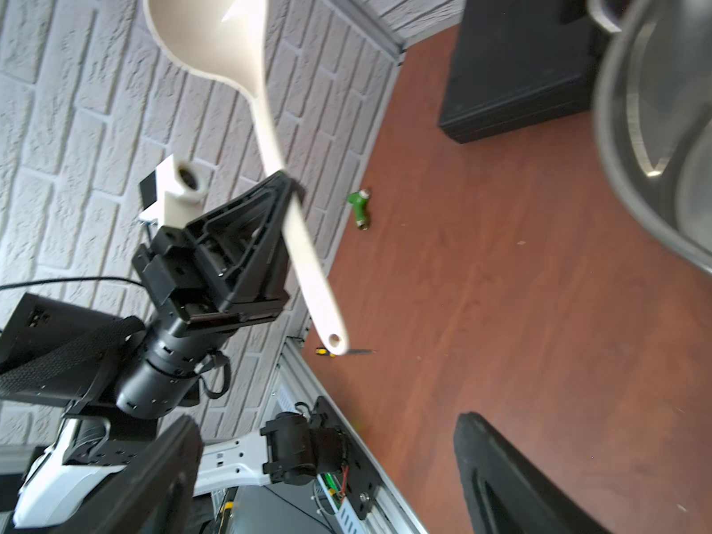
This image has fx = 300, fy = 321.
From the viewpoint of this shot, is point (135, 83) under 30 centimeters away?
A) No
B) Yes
A

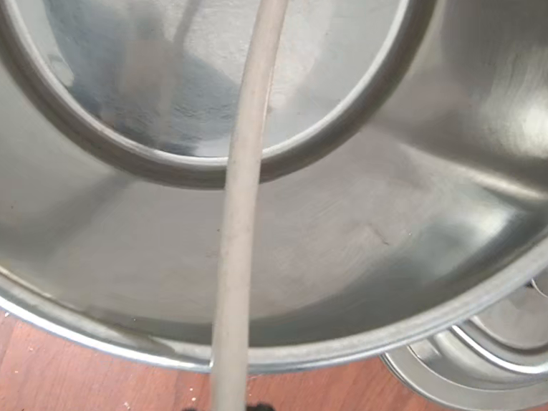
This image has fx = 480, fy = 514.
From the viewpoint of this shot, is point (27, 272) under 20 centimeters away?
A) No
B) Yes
B

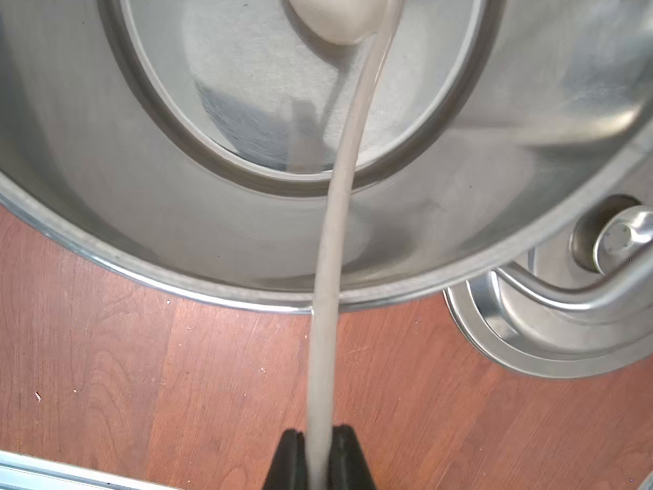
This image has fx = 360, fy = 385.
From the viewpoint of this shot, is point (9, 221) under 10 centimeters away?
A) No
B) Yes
A

